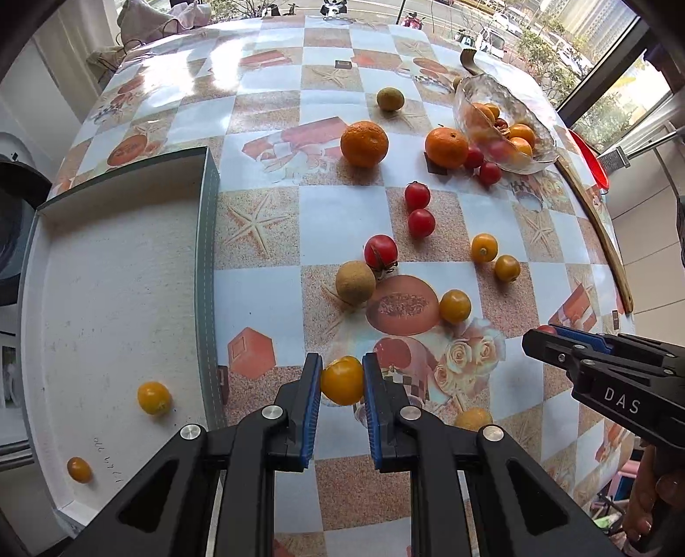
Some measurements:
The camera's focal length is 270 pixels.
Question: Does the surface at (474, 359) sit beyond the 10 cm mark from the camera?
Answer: yes

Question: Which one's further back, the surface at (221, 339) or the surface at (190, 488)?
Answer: the surface at (221, 339)

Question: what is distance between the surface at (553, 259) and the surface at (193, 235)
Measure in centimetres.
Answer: 32.5 cm

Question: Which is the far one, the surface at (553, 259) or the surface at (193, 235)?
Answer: the surface at (553, 259)

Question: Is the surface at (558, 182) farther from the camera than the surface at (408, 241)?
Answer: yes

